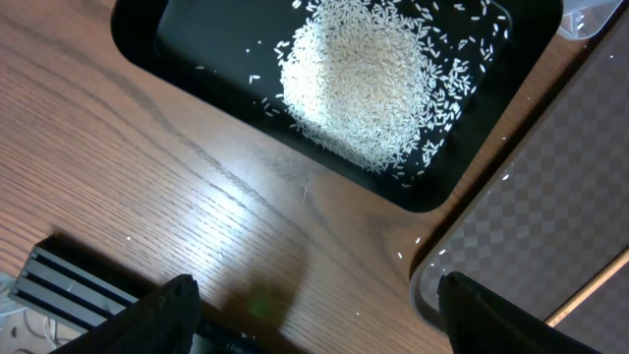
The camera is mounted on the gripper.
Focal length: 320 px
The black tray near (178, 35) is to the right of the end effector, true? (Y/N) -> N.
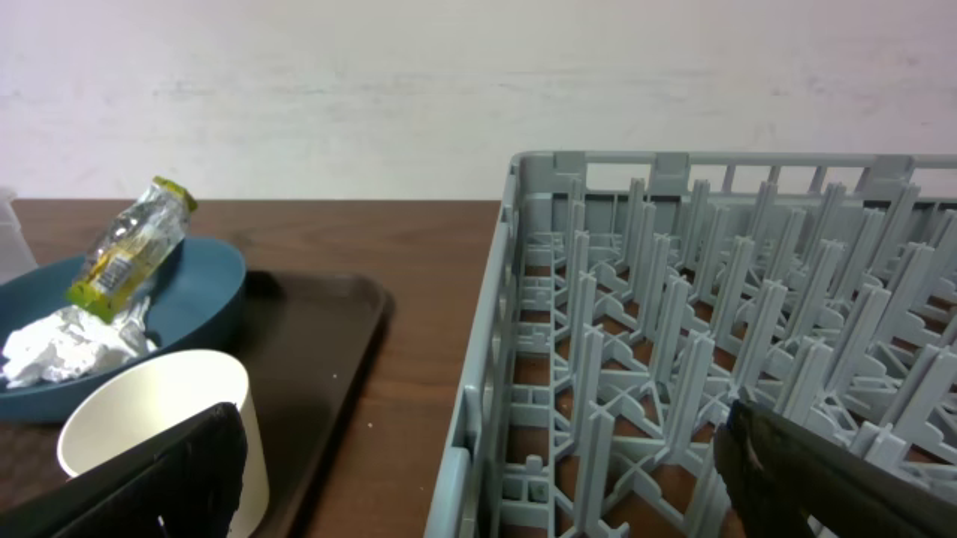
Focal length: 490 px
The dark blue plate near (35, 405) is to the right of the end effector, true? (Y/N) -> N.
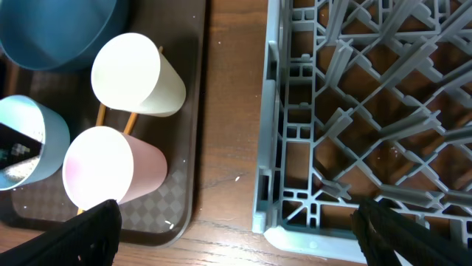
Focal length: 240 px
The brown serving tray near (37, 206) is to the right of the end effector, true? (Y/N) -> N.
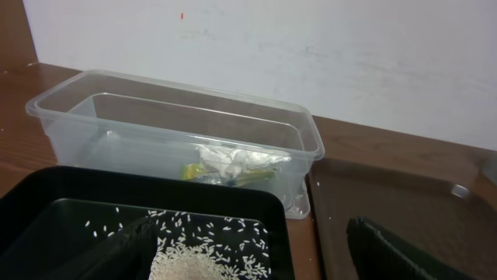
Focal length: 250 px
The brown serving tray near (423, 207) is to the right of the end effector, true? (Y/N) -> Y.
